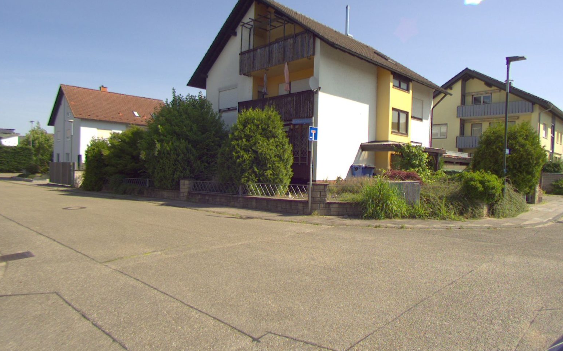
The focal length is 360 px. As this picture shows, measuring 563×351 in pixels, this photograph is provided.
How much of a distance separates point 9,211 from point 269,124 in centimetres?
975

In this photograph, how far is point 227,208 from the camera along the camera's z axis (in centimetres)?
1376

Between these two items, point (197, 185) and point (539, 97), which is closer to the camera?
point (197, 185)

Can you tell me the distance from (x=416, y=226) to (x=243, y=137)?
773 centimetres

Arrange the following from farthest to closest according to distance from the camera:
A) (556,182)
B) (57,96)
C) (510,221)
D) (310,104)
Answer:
(57,96) > (556,182) > (310,104) > (510,221)

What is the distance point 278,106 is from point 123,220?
1046 centimetres

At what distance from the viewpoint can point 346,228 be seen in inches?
365

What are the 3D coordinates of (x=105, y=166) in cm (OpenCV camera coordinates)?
(-1147, -53, 2300)

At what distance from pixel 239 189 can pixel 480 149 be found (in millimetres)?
10395

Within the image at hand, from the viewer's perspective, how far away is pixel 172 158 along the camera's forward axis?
17.5 m

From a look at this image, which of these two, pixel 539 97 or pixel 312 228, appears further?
pixel 539 97

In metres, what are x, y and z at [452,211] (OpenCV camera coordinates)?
(5.24, 1.06, 11.36)

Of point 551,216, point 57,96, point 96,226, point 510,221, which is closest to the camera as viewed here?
point 96,226

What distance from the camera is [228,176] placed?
14.8 meters

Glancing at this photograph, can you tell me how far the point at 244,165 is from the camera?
14298 mm

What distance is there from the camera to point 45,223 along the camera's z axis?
9.33 metres

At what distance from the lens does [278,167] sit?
14.7 meters

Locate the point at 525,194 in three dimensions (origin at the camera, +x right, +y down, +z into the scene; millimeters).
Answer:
(9479, 731, 14523)

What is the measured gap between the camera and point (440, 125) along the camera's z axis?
36850mm

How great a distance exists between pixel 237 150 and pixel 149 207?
405cm

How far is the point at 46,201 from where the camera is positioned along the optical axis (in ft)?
51.9

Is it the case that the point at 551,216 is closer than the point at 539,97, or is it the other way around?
the point at 551,216

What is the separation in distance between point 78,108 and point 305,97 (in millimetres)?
34015
